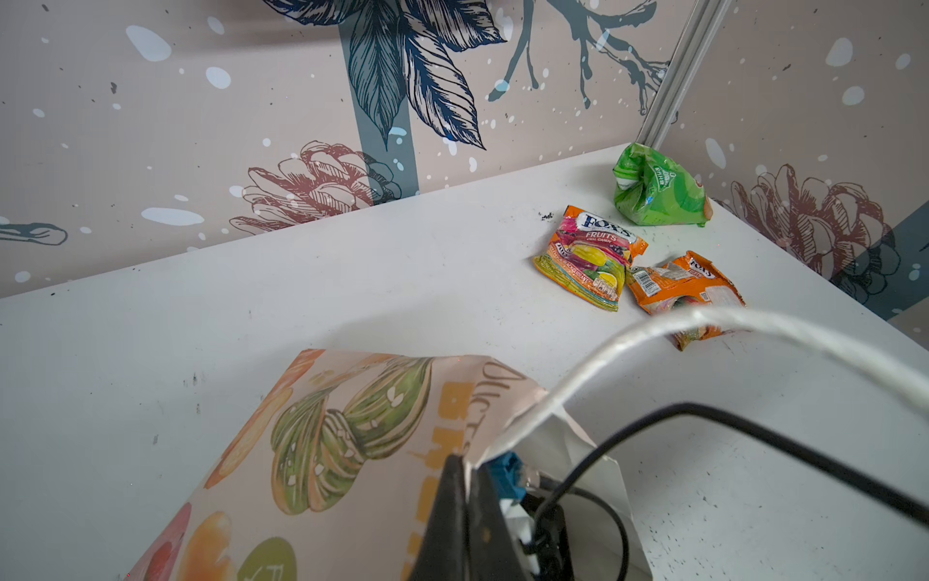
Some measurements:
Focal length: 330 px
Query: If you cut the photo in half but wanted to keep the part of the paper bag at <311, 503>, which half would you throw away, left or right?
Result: right
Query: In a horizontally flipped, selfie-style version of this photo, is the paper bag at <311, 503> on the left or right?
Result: right
